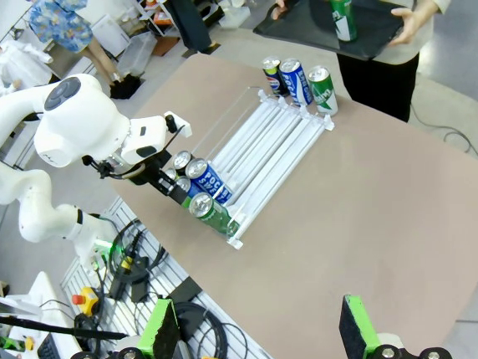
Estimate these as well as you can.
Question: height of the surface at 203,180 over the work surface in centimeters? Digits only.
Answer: 12.7

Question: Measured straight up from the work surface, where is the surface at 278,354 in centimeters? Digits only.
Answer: 0.0

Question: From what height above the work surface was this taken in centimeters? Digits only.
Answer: 60.0

